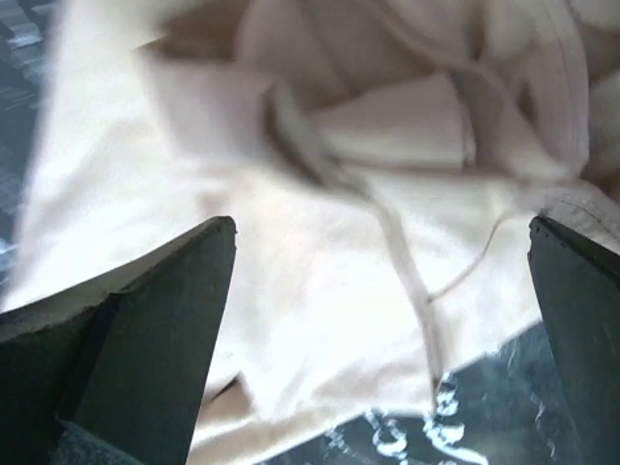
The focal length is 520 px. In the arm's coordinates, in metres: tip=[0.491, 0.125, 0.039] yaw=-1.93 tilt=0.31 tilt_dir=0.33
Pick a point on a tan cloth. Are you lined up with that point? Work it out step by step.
Tan cloth: pixel (463, 56)
Going straight down, the gripper lands at: (384, 205)
Gap right in the image ~ 0.019 m
Gap up in the image ~ 0.043 m
Image right, in the arm's axes = (cos(yaw), sin(yaw)) = (cos(-1.93), sin(-1.93)) = (-0.352, -0.936)
Image up, in the arm's axes = (-sin(yaw), cos(yaw)) = (0.936, -0.352)
Move = gap right * image right + gap up * image up = 0.019 * (-0.352, -0.936) + 0.043 * (0.936, -0.352) = (0.034, -0.033) m
Goal = tip + move = (0.491, 0.125) + (0.034, -0.033) = (0.525, 0.092) m
Length of the move = sqrt(0.034**2 + (-0.033)**2) = 0.047 m
Lined up (within 0.02 m)? 0.047 >= 0.02, so no
